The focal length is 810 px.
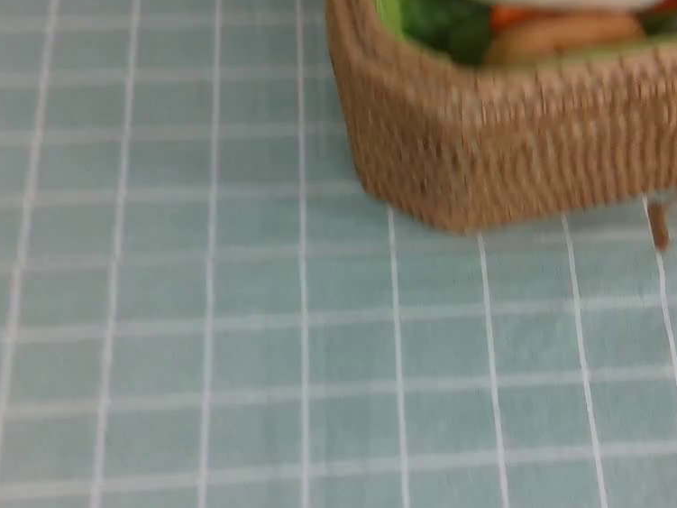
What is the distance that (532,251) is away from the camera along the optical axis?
421 mm

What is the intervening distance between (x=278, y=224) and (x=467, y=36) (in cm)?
14.1

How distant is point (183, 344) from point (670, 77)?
0.257 meters

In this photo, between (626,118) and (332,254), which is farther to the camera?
(332,254)

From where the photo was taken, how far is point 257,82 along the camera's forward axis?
47.3cm

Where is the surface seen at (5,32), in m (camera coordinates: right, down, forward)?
(-0.188, -0.126, 0.496)

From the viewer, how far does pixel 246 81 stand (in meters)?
0.474

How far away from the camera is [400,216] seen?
43.4 centimetres

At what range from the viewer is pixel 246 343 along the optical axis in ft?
1.342

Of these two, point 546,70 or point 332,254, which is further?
point 332,254

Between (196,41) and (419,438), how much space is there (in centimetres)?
26.3

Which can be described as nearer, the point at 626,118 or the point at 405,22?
the point at 626,118

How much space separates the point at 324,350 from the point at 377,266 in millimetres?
52

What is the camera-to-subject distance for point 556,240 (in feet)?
1.388

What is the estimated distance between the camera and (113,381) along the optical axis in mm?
405

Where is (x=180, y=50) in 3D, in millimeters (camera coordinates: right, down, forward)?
(-89, -116, 485)

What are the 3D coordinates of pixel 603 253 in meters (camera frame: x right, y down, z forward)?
(0.140, -0.001, 0.419)

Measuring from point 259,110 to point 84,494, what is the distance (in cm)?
21.9

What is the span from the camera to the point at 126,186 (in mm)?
450

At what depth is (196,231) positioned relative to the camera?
437 mm

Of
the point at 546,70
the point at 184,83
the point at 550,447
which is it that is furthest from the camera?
the point at 184,83

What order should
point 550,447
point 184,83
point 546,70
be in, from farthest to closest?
1. point 184,83
2. point 550,447
3. point 546,70

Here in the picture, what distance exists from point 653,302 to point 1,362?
0.324m
